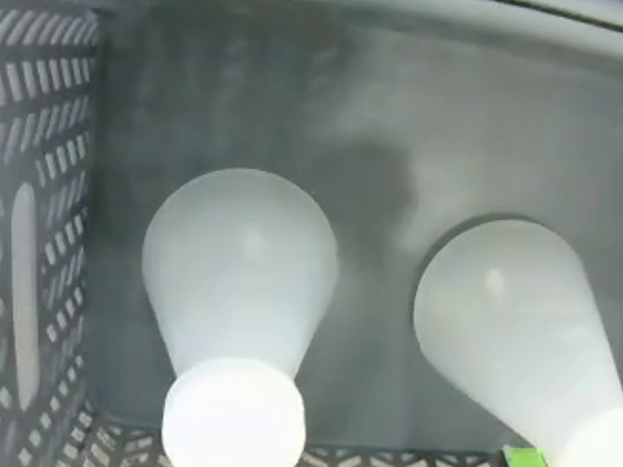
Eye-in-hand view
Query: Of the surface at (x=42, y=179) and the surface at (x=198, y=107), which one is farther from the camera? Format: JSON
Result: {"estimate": "surface at (x=198, y=107)"}
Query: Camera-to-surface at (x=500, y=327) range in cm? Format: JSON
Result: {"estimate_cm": 25.9}
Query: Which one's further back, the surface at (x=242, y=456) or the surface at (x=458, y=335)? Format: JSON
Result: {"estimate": "surface at (x=458, y=335)"}
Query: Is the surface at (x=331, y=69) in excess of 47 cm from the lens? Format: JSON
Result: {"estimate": false}
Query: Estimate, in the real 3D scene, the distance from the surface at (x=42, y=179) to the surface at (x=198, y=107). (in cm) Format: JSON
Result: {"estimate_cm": 8.0}
